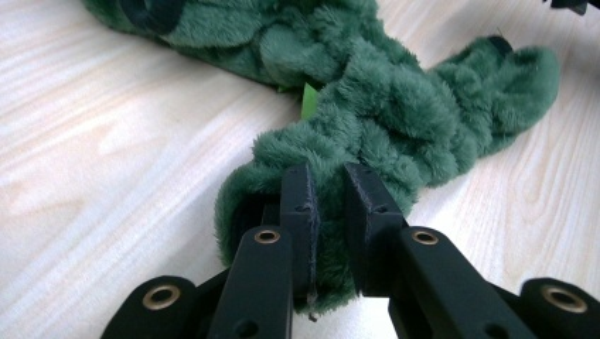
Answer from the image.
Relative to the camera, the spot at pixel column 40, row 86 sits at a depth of 13.8 cm.
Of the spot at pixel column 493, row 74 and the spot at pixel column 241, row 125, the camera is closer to the spot at pixel column 241, row 125.
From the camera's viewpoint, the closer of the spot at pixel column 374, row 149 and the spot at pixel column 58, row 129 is the spot at pixel column 374, row 149.
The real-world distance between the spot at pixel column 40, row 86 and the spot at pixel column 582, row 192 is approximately 30.1 cm.
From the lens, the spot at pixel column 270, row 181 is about 9.2 cm away.
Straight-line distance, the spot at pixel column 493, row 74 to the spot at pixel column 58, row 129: 22.9 cm.
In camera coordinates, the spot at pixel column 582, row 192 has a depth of 18.8 cm.
